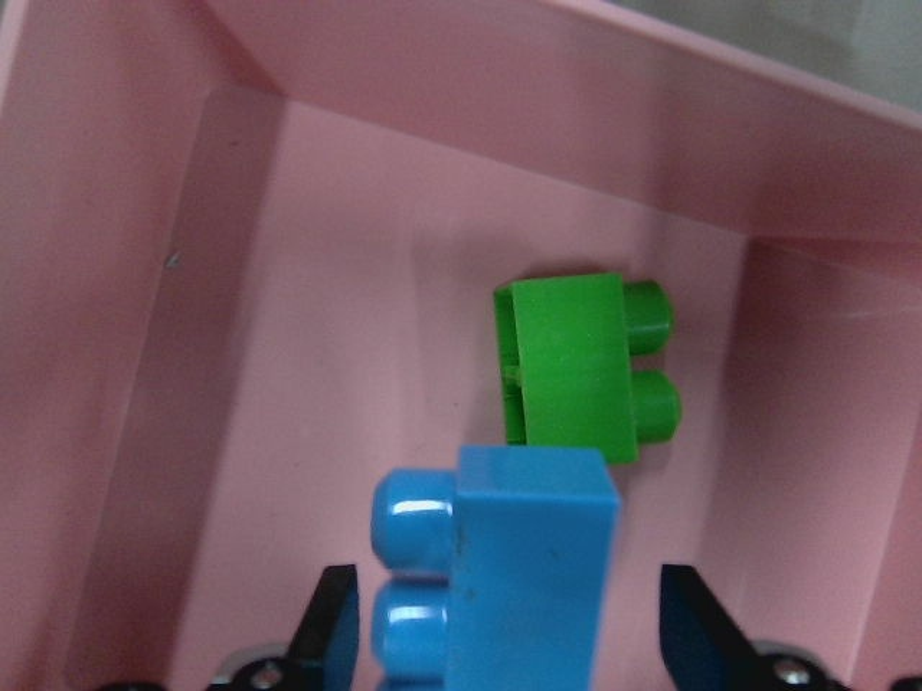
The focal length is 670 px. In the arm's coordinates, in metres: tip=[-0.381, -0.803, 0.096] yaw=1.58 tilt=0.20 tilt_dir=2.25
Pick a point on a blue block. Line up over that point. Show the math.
Blue block: at (494, 547)
Going straight down, the gripper lands at: (516, 587)
Error right in the image ≈ -0.008 m
Error up in the image ≈ 0.014 m
Image right, in the arm's axes = (cos(yaw), sin(yaw)) = (cos(1.58), sin(1.58)) = (-0.009, 1.000)
Image up, in the arm's axes = (-sin(yaw), cos(yaw)) = (-1.000, -0.009)
Move = error right × image right + error up × image up = -0.008 × (-0.009, 1.000) + 0.014 × (-1.000, -0.009) = (-0.014, -0.008) m
New position = tip + move = (-0.381, -0.803) + (-0.014, -0.008) = (-0.395, -0.811) m
Distance to move = √((-0.014)² + (-0.008)²) = 0.016 m
Already lined up (within 0.02 m)? 0.016 < 0.02, so yes
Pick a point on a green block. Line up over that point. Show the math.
Green block: at (571, 331)
Going straight down, the gripper lands at: (516, 587)
Error right in the image ≈ 0.034 m
Error up in the image ≈ 0.063 m
Image right, in the arm's axes = (cos(yaw), sin(yaw)) = (cos(1.58), sin(1.58)) = (-0.009, 1.000)
Image up, in the arm's axes = (-sin(yaw), cos(yaw)) = (-1.000, -0.009)
Move = error right × image right + error up × image up = 0.034 × (-0.009, 1.000) + 0.063 × (-1.000, -0.009) = (-0.063, 0.033) m
New position = tip + move = (-0.381, -0.803) + (-0.063, 0.033) = (-0.444, -0.770) m
Distance to move = √((-0.063)² + 0.033²) = 0.071 m
Already lined up (within 0.02 m)? 0.071 ≥ 0.02, so no
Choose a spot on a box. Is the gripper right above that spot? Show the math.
Box: at (270, 205)
Going straight down, the gripper lands at: (516, 587)
Error right in the image ≈ -0.068 m
Error up in the image ≈ 0.112 m
Image right, in the arm's axes = (cos(yaw), sin(yaw)) = (cos(1.58), sin(1.58)) = (-0.009, 1.000)
Image up, in the arm's axes = (-sin(yaw), cos(yaw)) = (-1.000, -0.009)
Move = error right × image right + error up × image up = -0.068 × (-0.009, 1.000) + 0.112 × (-1.000, -0.009) = (-0.111, -0.069) m
New position = tip + move = (-0.381, -0.803) + (-0.111, -0.069) = (-0.492, -0.872) m
Distance to move = √((-0.111)² + (-0.069)²) = 0.131 m
Lined up (within 0.02 m)? 0.131 ≥ 0.02, so no
